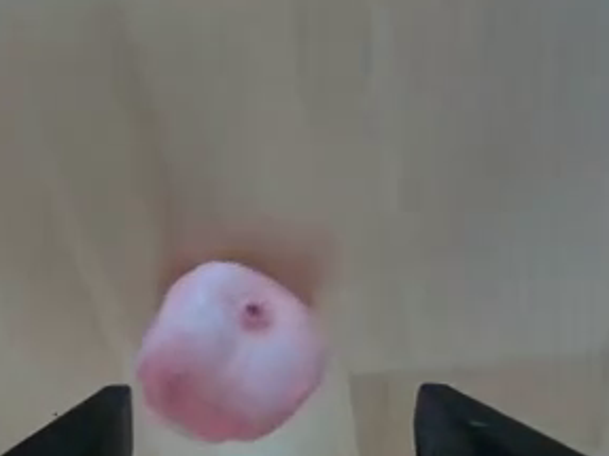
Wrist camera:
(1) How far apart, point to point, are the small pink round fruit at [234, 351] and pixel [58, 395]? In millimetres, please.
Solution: about 49mm
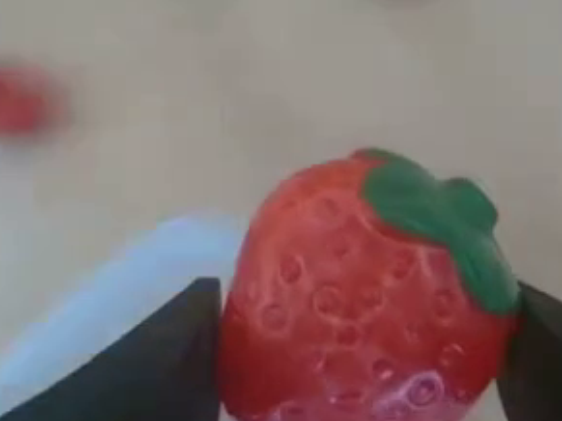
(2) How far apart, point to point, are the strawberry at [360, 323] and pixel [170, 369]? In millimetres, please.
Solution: about 24mm
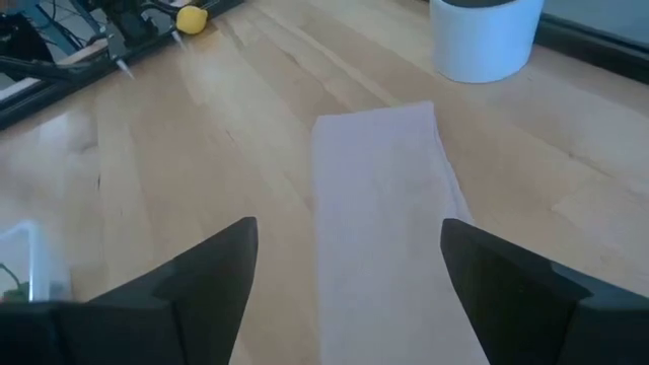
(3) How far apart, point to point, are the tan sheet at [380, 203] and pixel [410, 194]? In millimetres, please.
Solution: about 24mm
